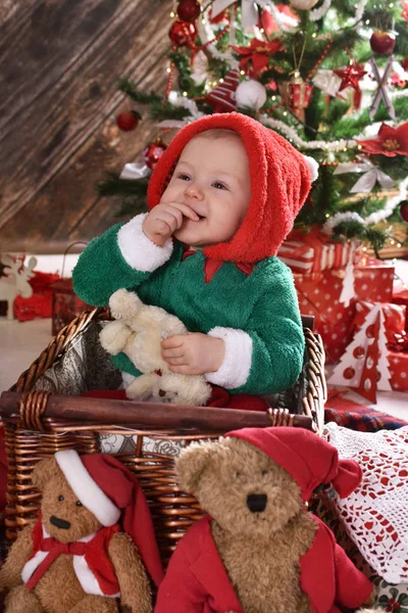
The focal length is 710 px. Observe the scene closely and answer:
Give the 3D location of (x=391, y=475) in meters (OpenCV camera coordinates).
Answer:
(0.27, 0.25, 1.04)

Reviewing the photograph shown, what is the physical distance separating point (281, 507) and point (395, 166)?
1.44 meters

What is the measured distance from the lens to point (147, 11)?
308cm

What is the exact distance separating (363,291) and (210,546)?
1.38 meters

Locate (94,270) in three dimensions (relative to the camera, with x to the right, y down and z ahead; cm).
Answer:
(-17, -6, 111)

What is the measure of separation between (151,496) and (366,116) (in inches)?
62.6

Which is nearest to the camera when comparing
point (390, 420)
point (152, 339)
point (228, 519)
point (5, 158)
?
point (228, 519)

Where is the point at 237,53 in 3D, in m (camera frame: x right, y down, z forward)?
(0.10, -0.75, 2.10)

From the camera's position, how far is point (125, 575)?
0.81 m

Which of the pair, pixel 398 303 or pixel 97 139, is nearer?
pixel 398 303

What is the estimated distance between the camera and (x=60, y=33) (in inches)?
117

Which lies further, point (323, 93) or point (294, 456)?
point (323, 93)

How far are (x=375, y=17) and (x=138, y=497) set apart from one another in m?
1.56

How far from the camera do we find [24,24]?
2.90 m

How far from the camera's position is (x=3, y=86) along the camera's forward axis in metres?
2.94

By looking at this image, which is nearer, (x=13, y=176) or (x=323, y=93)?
(x=323, y=93)

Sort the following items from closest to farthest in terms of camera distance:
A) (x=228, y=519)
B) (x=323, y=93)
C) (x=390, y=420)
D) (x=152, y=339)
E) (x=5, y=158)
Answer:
(x=228, y=519) < (x=152, y=339) < (x=390, y=420) < (x=323, y=93) < (x=5, y=158)

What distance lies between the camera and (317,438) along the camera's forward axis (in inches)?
30.6

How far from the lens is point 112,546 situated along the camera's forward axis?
82 centimetres

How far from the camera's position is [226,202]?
1.08 m

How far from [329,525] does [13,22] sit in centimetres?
253

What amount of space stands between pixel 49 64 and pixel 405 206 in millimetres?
1712

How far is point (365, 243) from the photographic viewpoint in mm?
2180
